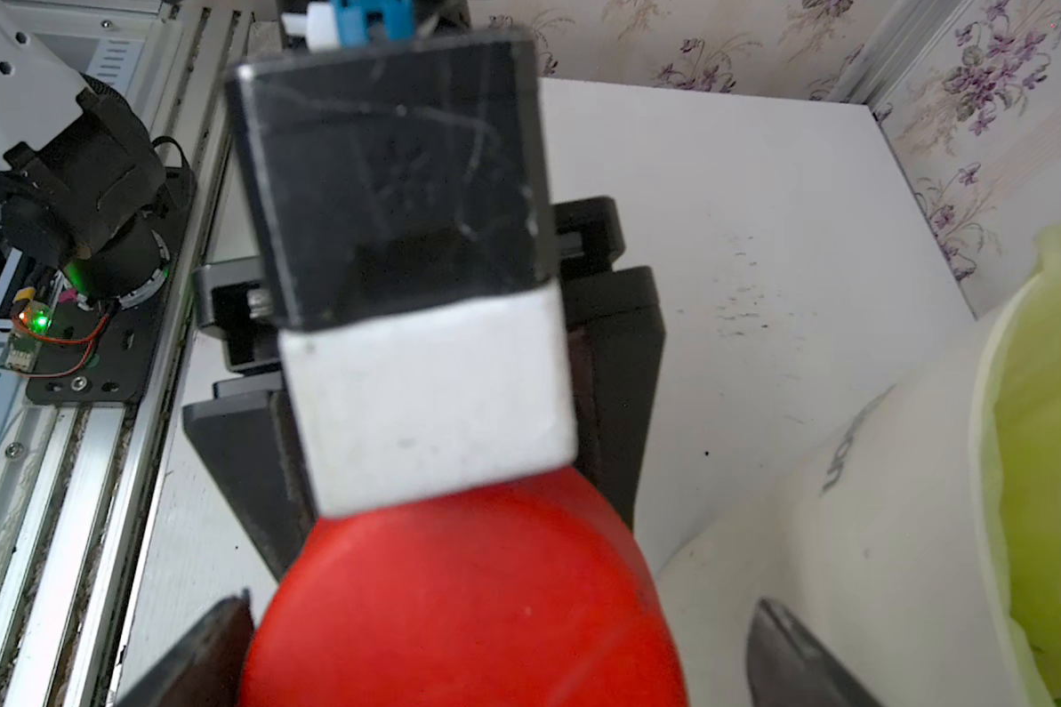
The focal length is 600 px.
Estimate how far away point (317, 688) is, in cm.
7.7
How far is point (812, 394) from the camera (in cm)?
50.7
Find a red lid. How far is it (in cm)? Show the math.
Position in the image: (463, 688)
Opposite edges: (250, 650), (674, 650)
Apparent size = 674 − 250 = 424 px
Actual size ≈ 5.7 cm
Depth = focal length × actual size ÷ apparent size = 600 × 5.7 ÷ 424 = 8.1 cm
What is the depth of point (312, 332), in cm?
6.4
